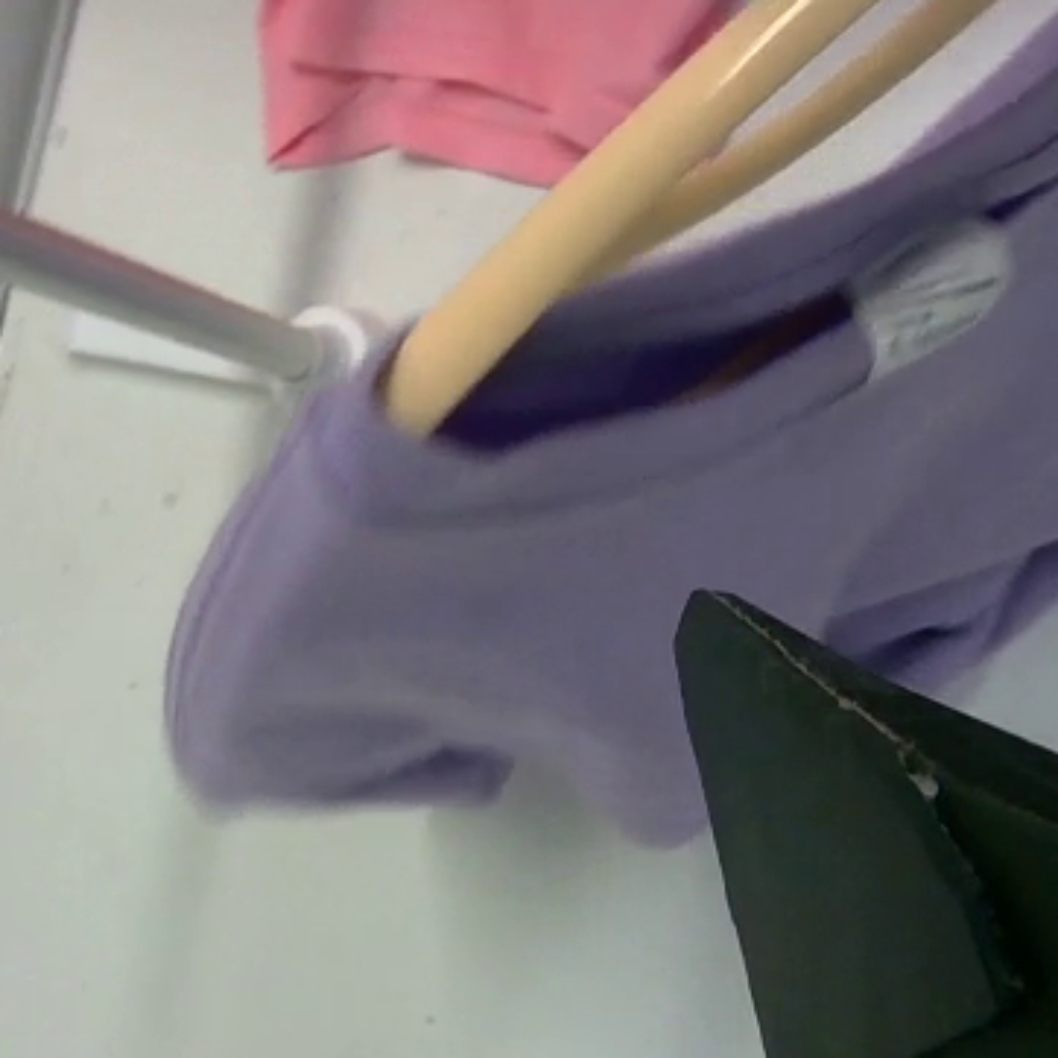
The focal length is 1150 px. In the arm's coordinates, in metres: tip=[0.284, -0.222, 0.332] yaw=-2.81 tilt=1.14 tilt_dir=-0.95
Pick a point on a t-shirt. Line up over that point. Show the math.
T-shirt: pixel (463, 16)
Spot straight below the gripper: (820, 661)
Error right in the picture ≈ -0.131 m
Error up in the picture ≈ 0.293 m
Picture right, in the arm's axes = (cos(yaw), sin(yaw)) = (cos(-2.81), sin(-2.81)) = (-0.946, -0.326)
Picture up, in the arm's axes = (-sin(yaw), cos(yaw)) = (0.326, -0.946)
Move = error right · picture right + error up · picture up = -0.131 · (-0.946, -0.326) + 0.293 · (0.326, -0.946) = (0.219, -0.234) m
Goal = tip + move = (0.284, -0.222) + (0.219, -0.234) = (0.503, -0.456) m
Distance to move = √(0.219² + (-0.234)²) = 0.320 m
Already lined up (within 0.02 m)? 0.320 ≥ 0.02, so no
